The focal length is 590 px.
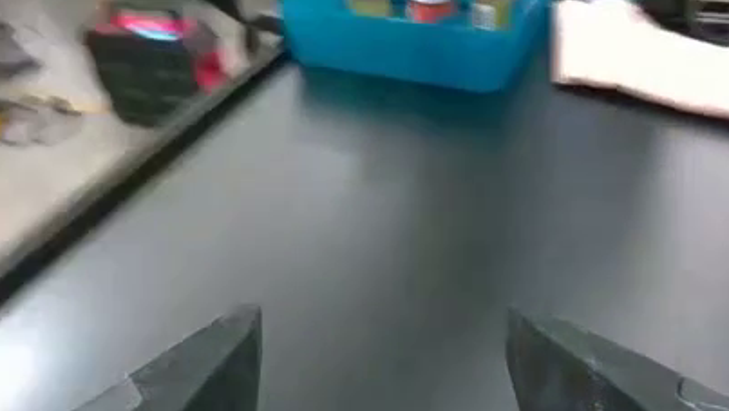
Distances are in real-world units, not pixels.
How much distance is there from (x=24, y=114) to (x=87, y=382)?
98.50 inches

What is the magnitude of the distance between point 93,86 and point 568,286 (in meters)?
2.649

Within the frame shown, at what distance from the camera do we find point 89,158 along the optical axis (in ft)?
7.000

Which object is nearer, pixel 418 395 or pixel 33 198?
pixel 418 395

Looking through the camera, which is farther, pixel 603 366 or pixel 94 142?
pixel 94 142

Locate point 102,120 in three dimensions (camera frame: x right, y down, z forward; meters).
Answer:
(-1.070, -0.346, 2.336)

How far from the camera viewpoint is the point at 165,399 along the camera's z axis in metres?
0.066

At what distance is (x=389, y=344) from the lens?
0.361 m

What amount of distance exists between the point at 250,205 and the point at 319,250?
0.085m

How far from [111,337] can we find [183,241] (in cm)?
9.6

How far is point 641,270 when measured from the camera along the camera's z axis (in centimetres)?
39.1

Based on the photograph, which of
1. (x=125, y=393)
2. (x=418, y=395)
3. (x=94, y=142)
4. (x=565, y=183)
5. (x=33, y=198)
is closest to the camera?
(x=125, y=393)

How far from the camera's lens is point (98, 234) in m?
0.470

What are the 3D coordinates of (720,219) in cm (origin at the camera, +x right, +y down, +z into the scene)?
(24.8, 1.0, 42.1)

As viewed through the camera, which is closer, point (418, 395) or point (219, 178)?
point (418, 395)

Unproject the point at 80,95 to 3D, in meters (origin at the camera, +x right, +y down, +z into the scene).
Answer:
(-1.253, -0.486, 2.521)

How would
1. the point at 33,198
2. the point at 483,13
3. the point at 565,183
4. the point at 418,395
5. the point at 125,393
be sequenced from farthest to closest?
the point at 33,198
the point at 483,13
the point at 565,183
the point at 418,395
the point at 125,393

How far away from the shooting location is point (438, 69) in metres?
0.577

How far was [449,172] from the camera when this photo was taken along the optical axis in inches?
19.23

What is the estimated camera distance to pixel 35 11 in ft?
10.964

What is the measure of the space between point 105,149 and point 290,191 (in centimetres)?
192.4

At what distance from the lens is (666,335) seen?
0.350 metres

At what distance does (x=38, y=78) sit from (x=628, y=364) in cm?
311.3
